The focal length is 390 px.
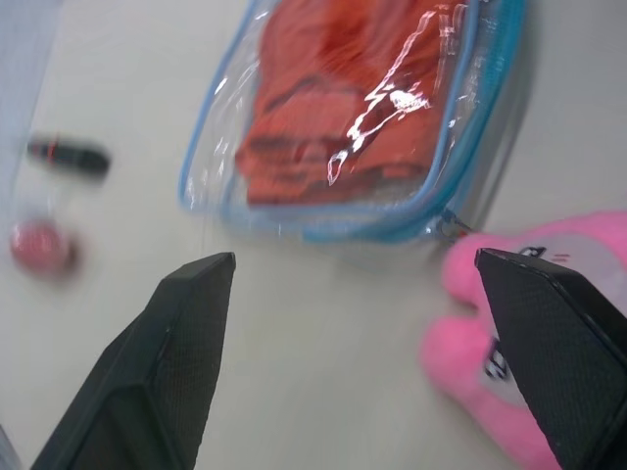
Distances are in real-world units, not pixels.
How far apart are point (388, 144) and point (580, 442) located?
15.7 cm

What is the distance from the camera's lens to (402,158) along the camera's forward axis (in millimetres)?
193

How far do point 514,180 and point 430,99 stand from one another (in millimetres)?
67

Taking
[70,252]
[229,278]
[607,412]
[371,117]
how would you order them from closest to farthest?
[607,412]
[229,278]
[371,117]
[70,252]

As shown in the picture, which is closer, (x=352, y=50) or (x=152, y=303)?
(x=152, y=303)

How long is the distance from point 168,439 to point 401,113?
0.18 m

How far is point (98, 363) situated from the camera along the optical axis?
6.1 cm

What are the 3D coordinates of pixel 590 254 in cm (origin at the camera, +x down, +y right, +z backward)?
(0.6, 10.5, -14.5)

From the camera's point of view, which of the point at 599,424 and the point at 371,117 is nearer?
the point at 599,424

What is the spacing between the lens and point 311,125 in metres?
0.22

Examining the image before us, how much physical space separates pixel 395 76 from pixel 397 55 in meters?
0.01

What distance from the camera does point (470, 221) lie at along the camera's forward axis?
216 millimetres

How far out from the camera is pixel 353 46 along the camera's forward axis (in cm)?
21.7

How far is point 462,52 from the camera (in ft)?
0.62

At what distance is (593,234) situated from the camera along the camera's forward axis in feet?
0.49

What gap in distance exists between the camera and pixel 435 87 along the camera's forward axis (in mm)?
193

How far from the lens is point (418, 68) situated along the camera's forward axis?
19.8cm

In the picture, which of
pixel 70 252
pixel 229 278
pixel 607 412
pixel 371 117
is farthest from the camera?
pixel 70 252

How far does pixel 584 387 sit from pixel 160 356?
0.07 metres

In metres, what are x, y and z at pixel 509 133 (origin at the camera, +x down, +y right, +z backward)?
(-0.059, 0.112, -0.219)

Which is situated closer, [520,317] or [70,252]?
[520,317]

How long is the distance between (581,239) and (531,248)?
19 millimetres

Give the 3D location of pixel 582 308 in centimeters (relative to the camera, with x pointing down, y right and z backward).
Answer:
(1.2, 4.6, -6.6)
